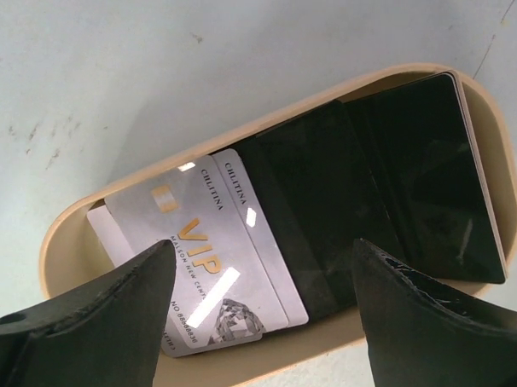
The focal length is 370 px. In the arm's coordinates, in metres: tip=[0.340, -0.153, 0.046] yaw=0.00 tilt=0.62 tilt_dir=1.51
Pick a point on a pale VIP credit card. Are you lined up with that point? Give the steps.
Pale VIP credit card: pixel (177, 208)
Going straight down, the gripper lands at: (261, 243)
Offset right in the image ~ -0.035 m
Offset up in the image ~ 0.016 m
Image right, in the arm's axes = (cos(yaw), sin(yaw)) = (cos(0.00), sin(0.00)) = (1.000, 0.000)
Image up, in the arm's axes = (-sin(yaw), cos(yaw)) = (0.000, 1.000)
Move = offset right * image right + offset up * image up = -0.035 * (1.000, 0.000) + 0.016 * (0.000, 1.000) = (-0.035, 0.016) m
Goal = tip + move = (0.340, -0.153) + (-0.035, 0.016) = (0.305, -0.137) m
Length of the move = sqrt((-0.035)**2 + 0.016**2) = 0.038 m
Lined up (within 0.02 m)? 0.038 >= 0.02, so no
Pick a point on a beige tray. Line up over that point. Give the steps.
Beige tray: pixel (195, 377)
Going straight down, the gripper lands at: (261, 243)
Offset right in the image ~ -0.032 m
Offset up in the image ~ -0.065 m
Image right, in the arm's axes = (cos(yaw), sin(yaw)) = (cos(0.00), sin(0.00)) = (1.000, 0.000)
Image up, in the arm's axes = (-sin(yaw), cos(yaw)) = (0.000, 1.000)
Move = offset right * image right + offset up * image up = -0.032 * (1.000, 0.000) + (-0.065) * (0.000, 1.000) = (-0.032, -0.065) m
Goal = tip + move = (0.340, -0.153) + (-0.032, -0.065) = (0.308, -0.218) m
Length of the move = sqrt((-0.032)**2 + (-0.065)**2) = 0.072 m
Lined up before the move (within 0.02 m)? 0.072 >= 0.02, so no
